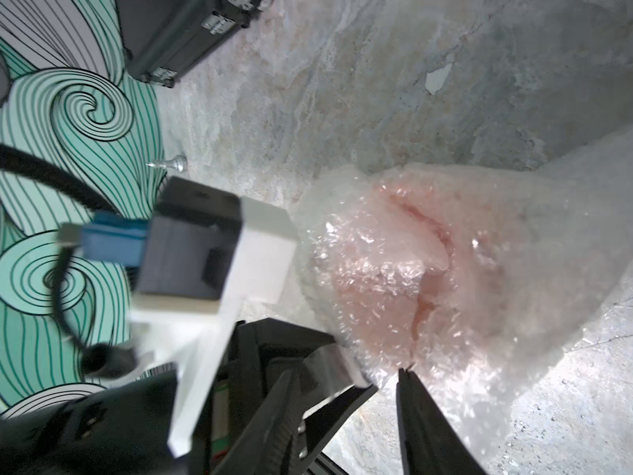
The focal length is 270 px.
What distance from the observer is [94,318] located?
59.1 centimetres

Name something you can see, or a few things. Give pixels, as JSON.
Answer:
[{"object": "orange mug", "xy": [429, 267]}]

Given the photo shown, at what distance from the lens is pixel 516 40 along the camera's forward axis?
0.149 m

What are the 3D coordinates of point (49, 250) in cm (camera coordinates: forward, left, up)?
(54.1, 48.6, -2.2)

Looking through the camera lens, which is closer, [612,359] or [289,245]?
[289,245]

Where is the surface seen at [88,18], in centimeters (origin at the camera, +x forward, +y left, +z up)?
(53.7, 42.1, 37.9)

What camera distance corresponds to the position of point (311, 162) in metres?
0.280

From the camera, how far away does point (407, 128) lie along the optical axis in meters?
0.203

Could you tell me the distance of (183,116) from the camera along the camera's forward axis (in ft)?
1.569

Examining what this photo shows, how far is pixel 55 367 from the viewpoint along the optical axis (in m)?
0.560

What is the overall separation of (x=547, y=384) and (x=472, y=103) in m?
0.183

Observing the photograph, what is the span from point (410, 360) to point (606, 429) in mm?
141

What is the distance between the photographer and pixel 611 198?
0.126 m

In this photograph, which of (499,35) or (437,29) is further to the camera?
(437,29)

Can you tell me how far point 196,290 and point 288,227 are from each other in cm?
3.7

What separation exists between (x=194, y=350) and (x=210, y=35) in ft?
1.176

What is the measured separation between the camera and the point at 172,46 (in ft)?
1.169
